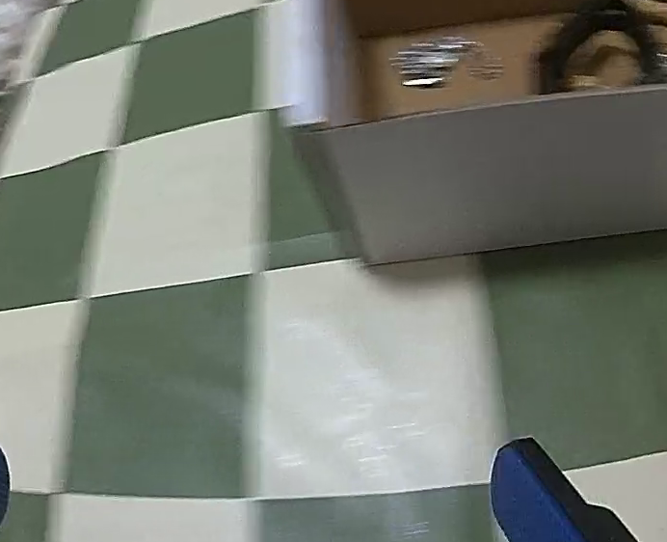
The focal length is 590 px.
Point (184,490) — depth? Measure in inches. 6.9
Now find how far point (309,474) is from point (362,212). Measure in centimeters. 7.9
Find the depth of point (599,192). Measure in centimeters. 16.0
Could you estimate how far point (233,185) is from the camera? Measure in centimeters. 23.0
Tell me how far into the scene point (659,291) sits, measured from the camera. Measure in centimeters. 17.0
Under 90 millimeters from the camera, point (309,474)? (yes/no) No
